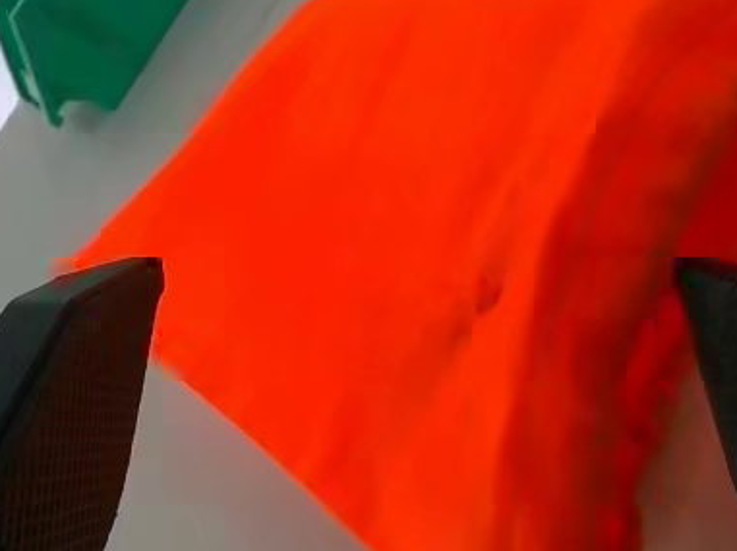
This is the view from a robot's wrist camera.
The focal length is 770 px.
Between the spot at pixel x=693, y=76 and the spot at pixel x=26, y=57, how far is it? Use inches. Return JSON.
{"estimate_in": 16.0}
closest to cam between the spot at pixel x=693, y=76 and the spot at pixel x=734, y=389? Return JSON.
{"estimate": "spot at pixel x=734, y=389"}
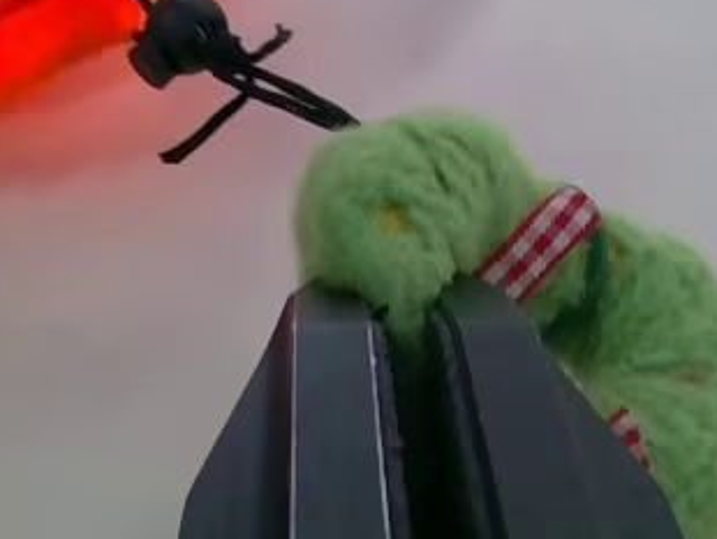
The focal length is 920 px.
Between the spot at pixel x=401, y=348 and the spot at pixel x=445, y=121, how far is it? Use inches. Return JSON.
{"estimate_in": 1.1}
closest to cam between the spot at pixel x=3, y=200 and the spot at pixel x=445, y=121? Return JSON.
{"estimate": "spot at pixel x=445, y=121"}
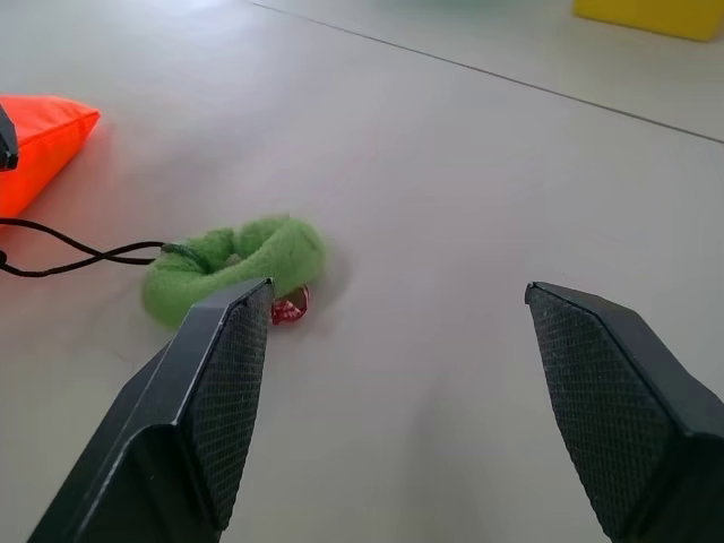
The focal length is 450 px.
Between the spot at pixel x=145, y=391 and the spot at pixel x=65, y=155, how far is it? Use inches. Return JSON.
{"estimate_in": 9.8}
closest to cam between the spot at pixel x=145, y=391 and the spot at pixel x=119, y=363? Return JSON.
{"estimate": "spot at pixel x=145, y=391"}
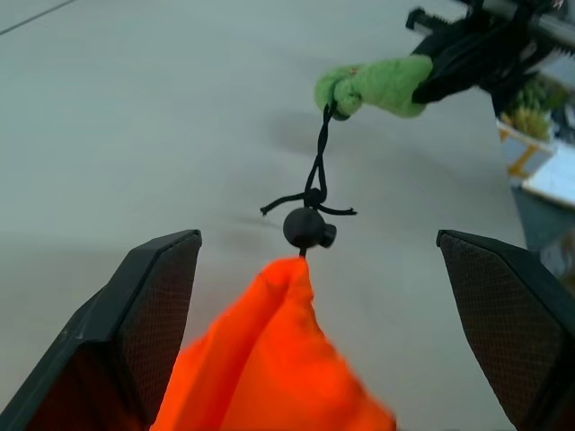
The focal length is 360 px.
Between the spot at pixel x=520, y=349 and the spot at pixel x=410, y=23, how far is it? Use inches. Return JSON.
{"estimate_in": 9.9}
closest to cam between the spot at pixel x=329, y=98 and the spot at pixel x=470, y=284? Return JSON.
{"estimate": "spot at pixel x=470, y=284"}
